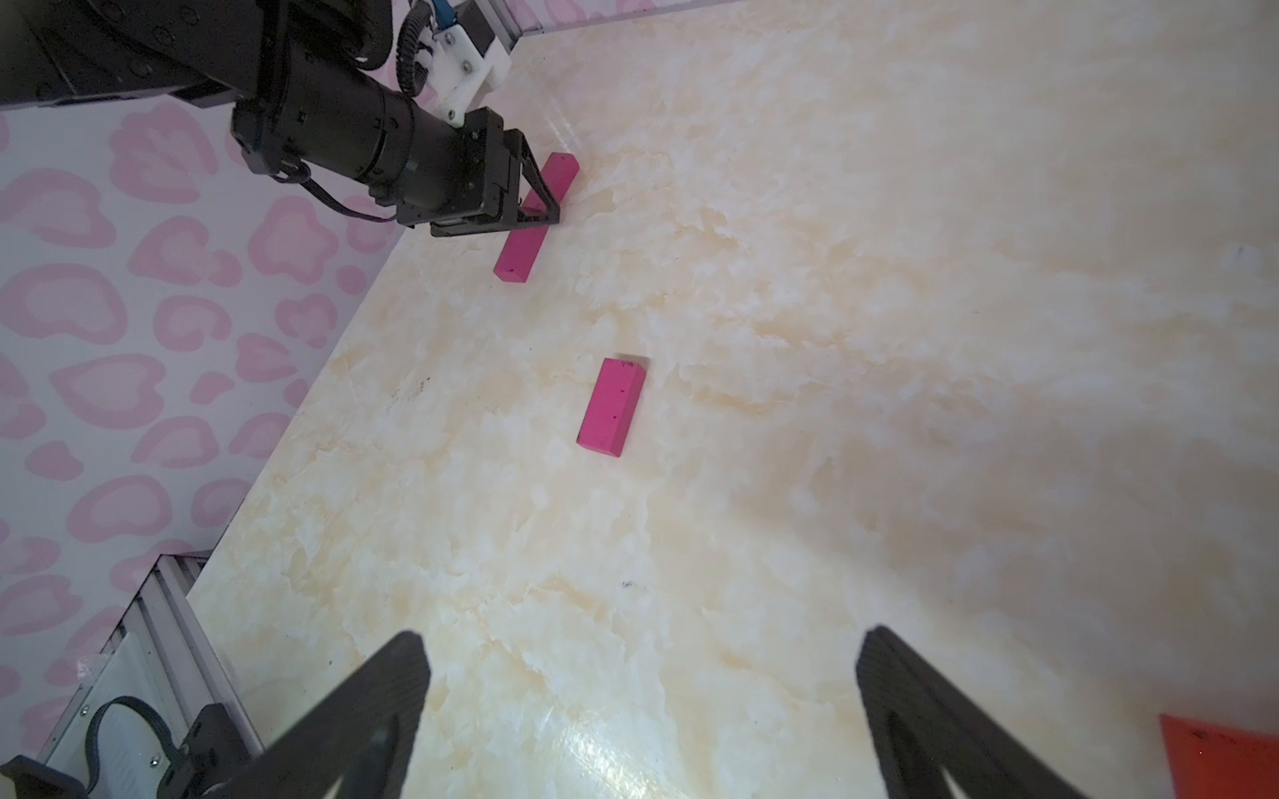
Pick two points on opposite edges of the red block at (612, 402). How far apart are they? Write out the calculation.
Actual size ≈ 6.2 cm
Opposite edges: (596, 451), (627, 360)
Apparent size = √((627 − 596)² + (451 − 360)²) = 96 px
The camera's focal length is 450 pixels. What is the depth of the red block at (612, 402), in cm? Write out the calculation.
Depth = focal length × actual size / apparent size = 450 × 6.2 / 96 = 29.1 cm
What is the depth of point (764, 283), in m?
0.302
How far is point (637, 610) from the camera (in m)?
0.261
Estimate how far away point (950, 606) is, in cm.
20.3
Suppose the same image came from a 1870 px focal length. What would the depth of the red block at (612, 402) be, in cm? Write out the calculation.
Depth = focal length × actual size / apparent size = 1870 × 6.2 / 96 = 120.8 cm
